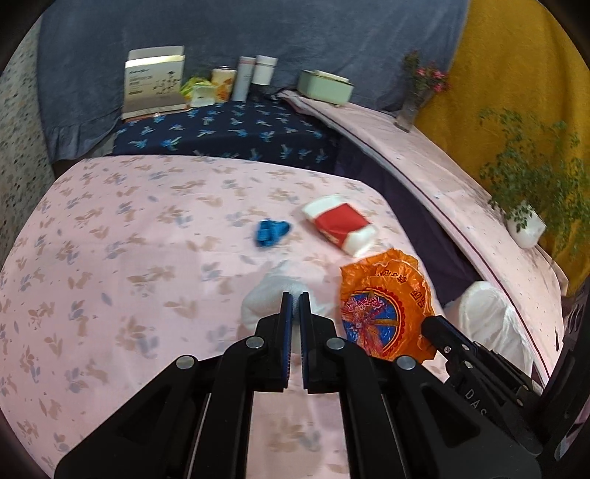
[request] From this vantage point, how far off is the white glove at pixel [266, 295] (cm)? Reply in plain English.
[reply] The distance between the lens and the white glove at pixel [266, 295] is 13.6 cm.
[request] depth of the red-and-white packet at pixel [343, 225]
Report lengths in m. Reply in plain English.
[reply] From the lens, the red-and-white packet at pixel [343, 225] is about 0.280 m away.
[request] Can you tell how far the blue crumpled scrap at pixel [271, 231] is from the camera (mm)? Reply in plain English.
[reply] In this image, the depth of the blue crumpled scrap at pixel [271, 231] is roughly 259 mm.
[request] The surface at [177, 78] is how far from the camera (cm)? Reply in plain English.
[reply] The range from the camera to the surface at [177, 78] is 56.2 cm.
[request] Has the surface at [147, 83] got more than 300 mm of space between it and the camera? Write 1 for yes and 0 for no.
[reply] 1
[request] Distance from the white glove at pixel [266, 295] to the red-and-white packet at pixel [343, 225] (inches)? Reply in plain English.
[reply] In the real scene, the red-and-white packet at pixel [343, 225] and the white glove at pixel [266, 295] are separated by 6.8 in, point to point.
